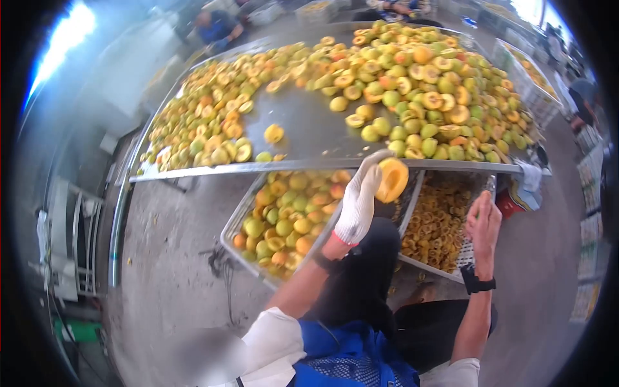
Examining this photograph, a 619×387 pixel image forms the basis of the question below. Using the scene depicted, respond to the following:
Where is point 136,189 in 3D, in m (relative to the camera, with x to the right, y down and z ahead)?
(-1.971, -0.053, 1.508)

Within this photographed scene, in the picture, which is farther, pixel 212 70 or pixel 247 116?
pixel 212 70

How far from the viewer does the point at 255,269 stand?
702mm

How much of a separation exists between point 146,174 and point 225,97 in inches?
26.59

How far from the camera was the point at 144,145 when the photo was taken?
1.000 m

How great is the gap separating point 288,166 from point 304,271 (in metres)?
0.395

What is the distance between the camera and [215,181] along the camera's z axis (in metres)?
1.191

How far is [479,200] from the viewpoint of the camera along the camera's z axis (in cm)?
26.0

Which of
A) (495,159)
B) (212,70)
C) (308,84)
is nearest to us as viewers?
(495,159)

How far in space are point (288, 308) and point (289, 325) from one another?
0.037 meters

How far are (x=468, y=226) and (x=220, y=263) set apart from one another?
116.3cm

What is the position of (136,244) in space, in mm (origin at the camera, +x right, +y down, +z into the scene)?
(-1729, 477, 1272)

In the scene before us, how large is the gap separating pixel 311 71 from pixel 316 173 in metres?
0.468

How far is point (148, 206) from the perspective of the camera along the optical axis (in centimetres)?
135.5

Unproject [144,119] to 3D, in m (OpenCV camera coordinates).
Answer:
(-2.390, -1.044, 1.829)

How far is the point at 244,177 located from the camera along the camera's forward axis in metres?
1.154

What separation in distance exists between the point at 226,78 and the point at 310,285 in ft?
3.315

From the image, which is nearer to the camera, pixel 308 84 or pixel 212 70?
pixel 308 84

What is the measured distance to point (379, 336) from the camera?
0.395 meters

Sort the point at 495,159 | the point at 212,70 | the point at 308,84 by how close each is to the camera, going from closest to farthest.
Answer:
the point at 495,159 → the point at 308,84 → the point at 212,70

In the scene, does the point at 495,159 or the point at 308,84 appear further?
the point at 308,84

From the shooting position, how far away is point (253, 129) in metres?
0.770

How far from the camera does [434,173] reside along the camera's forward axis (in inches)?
36.96
